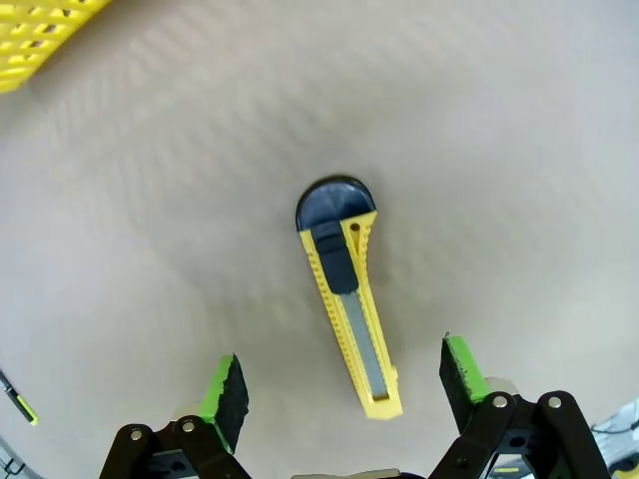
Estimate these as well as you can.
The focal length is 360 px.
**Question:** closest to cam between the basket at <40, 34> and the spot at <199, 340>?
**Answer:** basket at <40, 34>

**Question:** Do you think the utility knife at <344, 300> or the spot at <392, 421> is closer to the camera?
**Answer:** utility knife at <344, 300>

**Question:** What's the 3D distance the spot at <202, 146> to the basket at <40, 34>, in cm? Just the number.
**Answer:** 10.8

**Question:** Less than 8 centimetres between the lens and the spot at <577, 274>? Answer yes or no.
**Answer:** no

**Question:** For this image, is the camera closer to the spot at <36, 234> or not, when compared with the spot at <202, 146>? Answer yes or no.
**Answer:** no

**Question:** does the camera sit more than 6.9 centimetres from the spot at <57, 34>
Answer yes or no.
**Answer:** yes

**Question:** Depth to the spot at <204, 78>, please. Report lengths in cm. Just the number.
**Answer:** 15.3

